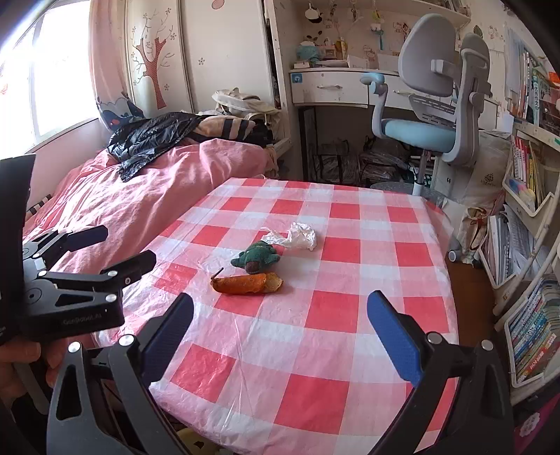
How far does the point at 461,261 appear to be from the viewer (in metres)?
0.73

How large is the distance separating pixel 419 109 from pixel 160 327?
2.573 ft

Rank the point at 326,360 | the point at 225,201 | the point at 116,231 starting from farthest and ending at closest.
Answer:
the point at 225,201 → the point at 116,231 → the point at 326,360

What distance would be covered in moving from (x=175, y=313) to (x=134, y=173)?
67.9 centimetres

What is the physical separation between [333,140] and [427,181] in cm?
77.7

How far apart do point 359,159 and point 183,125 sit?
43.37 inches

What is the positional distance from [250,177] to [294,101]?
67.1 centimetres

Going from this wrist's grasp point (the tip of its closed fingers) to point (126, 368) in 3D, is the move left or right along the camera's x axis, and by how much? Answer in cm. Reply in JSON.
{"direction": "left", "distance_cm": 5.2}

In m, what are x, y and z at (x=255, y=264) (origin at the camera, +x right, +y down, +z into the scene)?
(-0.030, 0.036, 0.265)

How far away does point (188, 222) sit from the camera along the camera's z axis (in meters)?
0.41

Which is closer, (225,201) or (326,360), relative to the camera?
(326,360)

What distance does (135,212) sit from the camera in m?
0.38

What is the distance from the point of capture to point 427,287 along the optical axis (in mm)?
221

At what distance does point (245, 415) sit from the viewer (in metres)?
0.14

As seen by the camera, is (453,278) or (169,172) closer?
(169,172)

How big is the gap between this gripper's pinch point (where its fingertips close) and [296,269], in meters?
0.16

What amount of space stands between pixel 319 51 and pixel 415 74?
85.5 centimetres

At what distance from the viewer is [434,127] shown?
1.584 ft

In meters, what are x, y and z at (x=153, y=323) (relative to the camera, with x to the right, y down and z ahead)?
(-0.054, 0.038, 0.075)

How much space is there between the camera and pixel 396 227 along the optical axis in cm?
32.9

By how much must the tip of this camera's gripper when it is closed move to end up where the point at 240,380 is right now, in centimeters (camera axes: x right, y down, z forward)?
(-3.8, 10.1, 3.8)

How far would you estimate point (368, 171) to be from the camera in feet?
4.24

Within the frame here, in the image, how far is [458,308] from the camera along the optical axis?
0.57 m

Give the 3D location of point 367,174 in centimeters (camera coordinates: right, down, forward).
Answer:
(57.6, -40.0, 129.8)

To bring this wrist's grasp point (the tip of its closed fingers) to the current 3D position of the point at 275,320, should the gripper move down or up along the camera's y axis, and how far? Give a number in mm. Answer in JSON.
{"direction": "down", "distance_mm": 57}

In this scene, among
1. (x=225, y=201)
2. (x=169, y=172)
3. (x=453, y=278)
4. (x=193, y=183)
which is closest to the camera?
(x=225, y=201)
